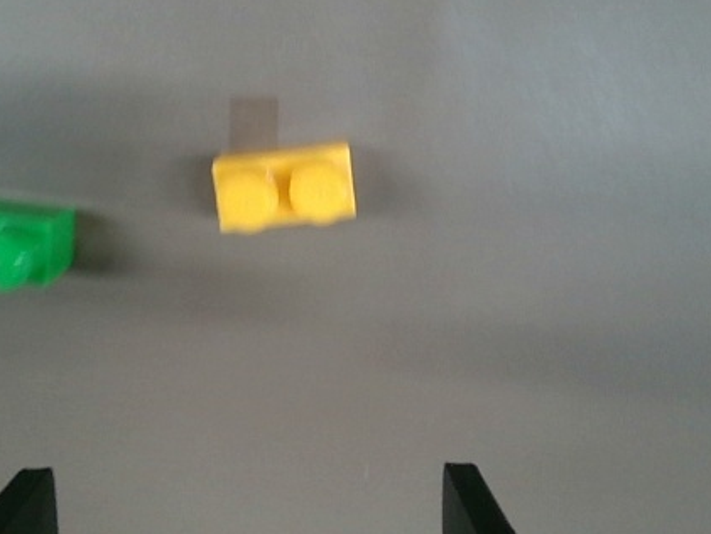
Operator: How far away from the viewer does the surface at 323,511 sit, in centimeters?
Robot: 39.3 centimetres
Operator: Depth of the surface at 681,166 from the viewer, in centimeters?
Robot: 35.6 centimetres
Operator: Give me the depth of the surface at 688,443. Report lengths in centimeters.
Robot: 40.4 centimetres
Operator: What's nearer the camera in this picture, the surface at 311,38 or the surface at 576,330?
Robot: the surface at 311,38
